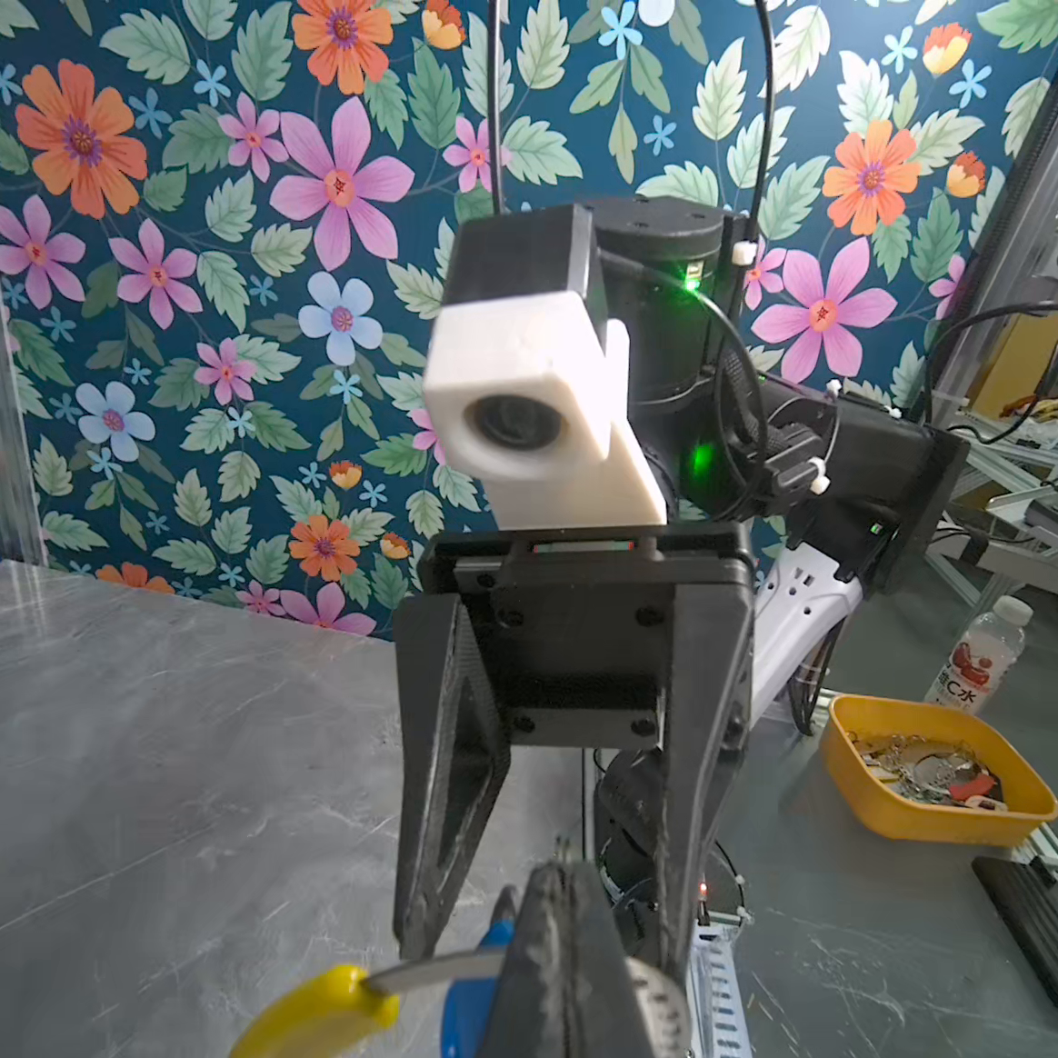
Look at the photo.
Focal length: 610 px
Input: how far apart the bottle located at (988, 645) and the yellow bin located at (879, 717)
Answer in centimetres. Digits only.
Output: 18.5
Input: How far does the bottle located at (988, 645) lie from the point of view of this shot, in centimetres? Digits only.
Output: 80.9
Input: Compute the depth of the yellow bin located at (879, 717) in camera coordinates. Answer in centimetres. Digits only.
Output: 77.4
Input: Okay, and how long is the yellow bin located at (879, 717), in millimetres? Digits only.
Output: 263
